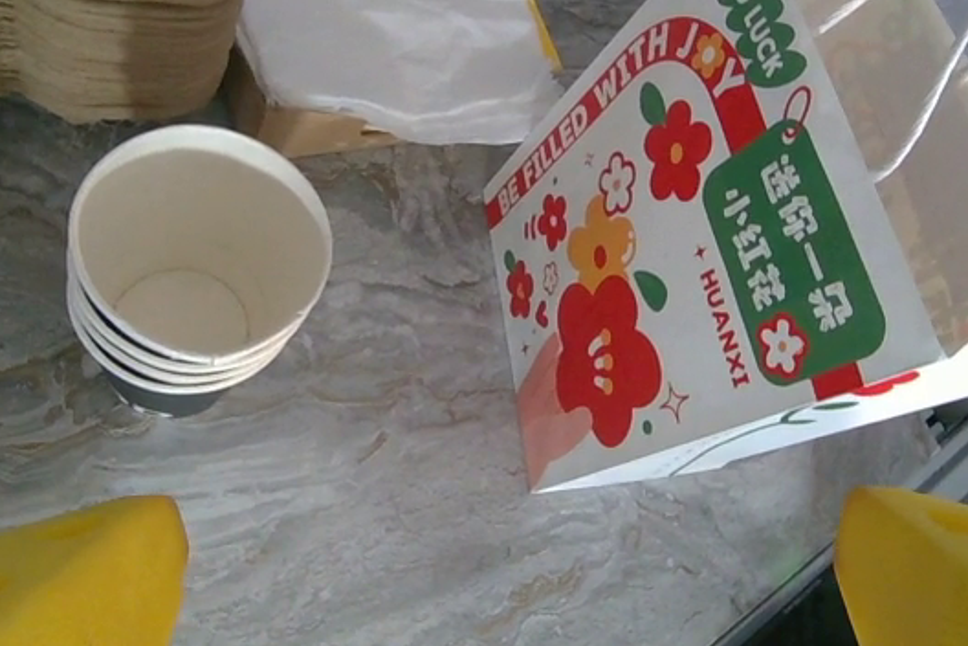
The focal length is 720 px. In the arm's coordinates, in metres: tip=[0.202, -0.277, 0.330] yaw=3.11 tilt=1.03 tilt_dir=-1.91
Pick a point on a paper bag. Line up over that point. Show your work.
Paper bag: at (717, 296)
Spot straight below the gripper: (207, 623)
Error right in the image ≈ 0.161 m
Error up in the image ≈ 0.123 m
Image right, in the arm's axes = (cos(yaw), sin(yaw)) = (cos(3.11), sin(3.11)) = (-1.000, 0.032)
Image up, in the arm's axes = (-sin(yaw), cos(yaw)) = (-0.032, -1.000)
Move = error right × image right + error up × image up = 0.161 × (-1.000, 0.032) + 0.123 × (-0.032, -1.000) = (-0.165, -0.118) m
Goal = tip + move = (0.202, -0.277) + (-0.165, -0.118) = (0.037, -0.395) m
Length of the move = √((-0.165)² + (-0.118)²) = 0.203 m
Already lined up (within 0.02 m)? 0.203 ≥ 0.02, so no
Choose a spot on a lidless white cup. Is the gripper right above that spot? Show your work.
Lidless white cup: at (200, 237)
Spot straight below the gripper: (207, 623)
Error right in the image ≈ -0.043 m
Error up in the image ≈ 0.153 m
Image right, in the arm's axes = (cos(yaw), sin(yaw)) = (cos(3.11), sin(3.11)) = (-1.000, 0.032)
Image up, in the arm's axes = (-sin(yaw), cos(yaw)) = (-0.032, -1.000)
Move = error right × image right + error up × image up = -0.043 × (-1.000, 0.032) + 0.153 × (-0.032, -1.000) = (0.038, -0.154) m
Goal = tip + move = (0.202, -0.277) + (0.038, -0.154) = (0.240, -0.431) m
Length of the move = √(0.038² + (-0.154)²) = 0.159 m
Lined up (within 0.02 m)? 0.159 ≥ 0.02, so no
